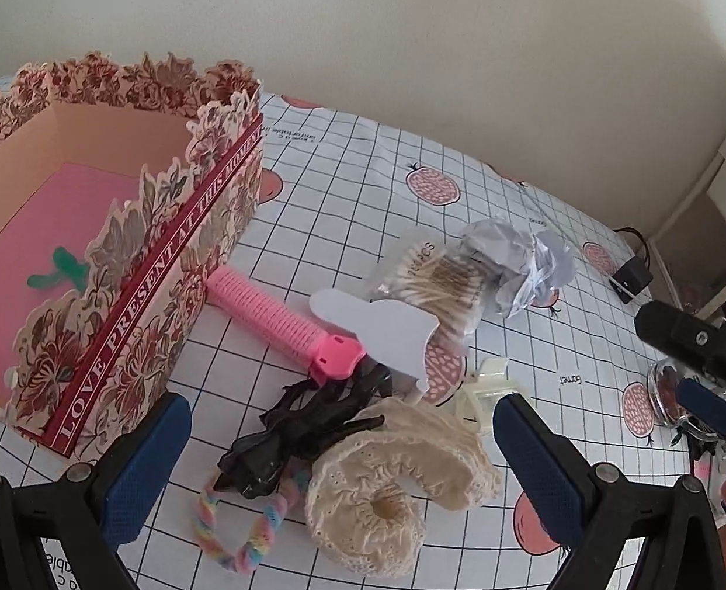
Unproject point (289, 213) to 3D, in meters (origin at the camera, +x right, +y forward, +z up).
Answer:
(-0.060, 0.289, 0.068)

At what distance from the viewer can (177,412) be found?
0.092 m

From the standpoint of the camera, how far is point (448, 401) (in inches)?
9.03

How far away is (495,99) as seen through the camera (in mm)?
429

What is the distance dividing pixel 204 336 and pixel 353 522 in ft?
0.460

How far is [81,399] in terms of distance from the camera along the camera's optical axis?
0.310 feet

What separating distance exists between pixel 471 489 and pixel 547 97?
1.639ft

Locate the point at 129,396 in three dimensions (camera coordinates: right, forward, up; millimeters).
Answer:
(-104, 131, -46)

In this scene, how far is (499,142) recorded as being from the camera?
47.8cm

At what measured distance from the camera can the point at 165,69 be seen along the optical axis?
0.608 ft

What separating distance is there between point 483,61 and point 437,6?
3.84 inches

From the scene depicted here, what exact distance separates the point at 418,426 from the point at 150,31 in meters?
0.646

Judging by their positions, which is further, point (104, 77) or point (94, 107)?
point (94, 107)

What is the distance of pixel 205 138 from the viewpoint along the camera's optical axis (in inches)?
5.84

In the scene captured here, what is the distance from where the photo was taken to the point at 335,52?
41.3 cm

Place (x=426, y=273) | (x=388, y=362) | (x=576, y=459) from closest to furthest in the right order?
(x=576, y=459) < (x=388, y=362) < (x=426, y=273)

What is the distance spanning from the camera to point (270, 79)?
1.485ft

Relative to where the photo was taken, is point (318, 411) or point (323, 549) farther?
point (318, 411)

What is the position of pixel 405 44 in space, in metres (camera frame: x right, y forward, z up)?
(0.062, 0.393, 0.333)

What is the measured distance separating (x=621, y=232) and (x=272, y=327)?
1.985 feet

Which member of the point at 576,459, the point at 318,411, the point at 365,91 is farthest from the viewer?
the point at 365,91

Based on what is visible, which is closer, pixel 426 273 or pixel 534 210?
pixel 426 273

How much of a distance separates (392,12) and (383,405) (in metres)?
0.460
